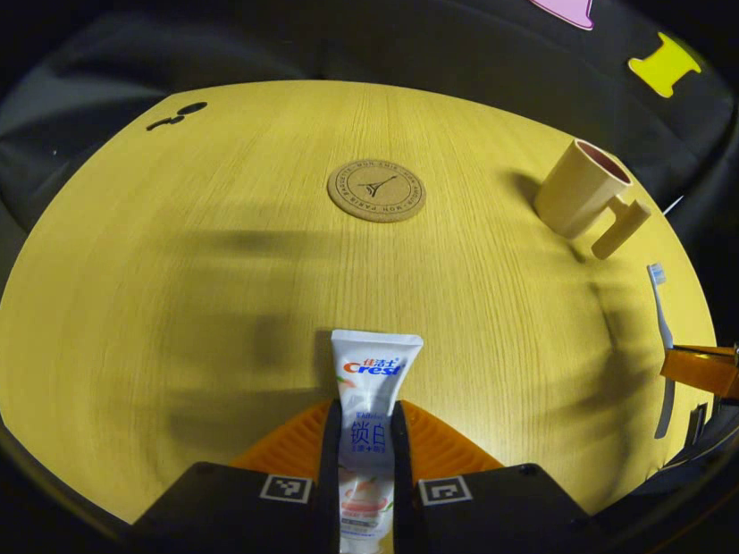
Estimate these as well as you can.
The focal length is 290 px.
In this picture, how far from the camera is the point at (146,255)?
17.8 centimeters
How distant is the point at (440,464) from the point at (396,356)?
6.1 centimeters
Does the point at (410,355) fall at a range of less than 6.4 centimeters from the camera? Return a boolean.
False
